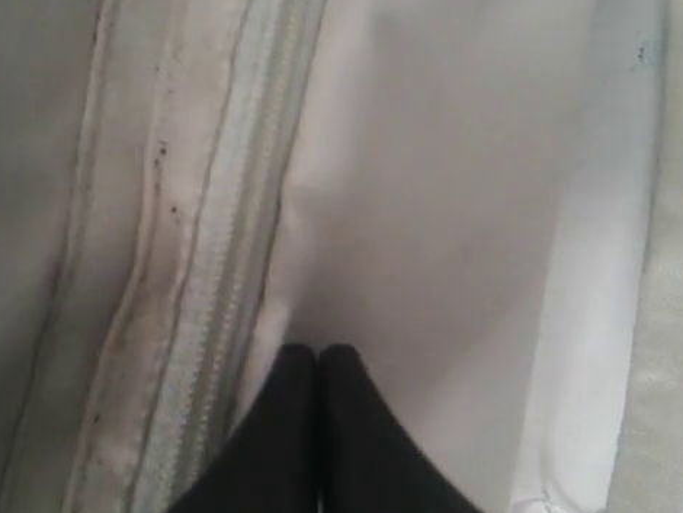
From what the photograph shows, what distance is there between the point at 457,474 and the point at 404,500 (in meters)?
0.102

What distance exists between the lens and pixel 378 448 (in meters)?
0.086

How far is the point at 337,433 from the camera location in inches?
3.51

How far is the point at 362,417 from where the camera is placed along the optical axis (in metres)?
0.092

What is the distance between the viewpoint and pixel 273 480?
7.9 cm

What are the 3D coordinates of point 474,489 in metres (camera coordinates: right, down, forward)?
(0.032, 0.055, 0.179)

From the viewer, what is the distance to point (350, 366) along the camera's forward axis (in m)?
0.108

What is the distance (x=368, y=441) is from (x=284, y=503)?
0.016m

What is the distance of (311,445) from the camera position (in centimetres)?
9.1

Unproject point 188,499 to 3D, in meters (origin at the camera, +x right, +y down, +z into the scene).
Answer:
(-0.016, 0.025, 0.075)

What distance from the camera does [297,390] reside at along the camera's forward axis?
9.9cm

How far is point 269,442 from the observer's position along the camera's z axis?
0.087m

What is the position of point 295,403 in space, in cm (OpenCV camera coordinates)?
(-0.6, 1.9, 9.6)

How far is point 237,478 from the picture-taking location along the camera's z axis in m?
0.079
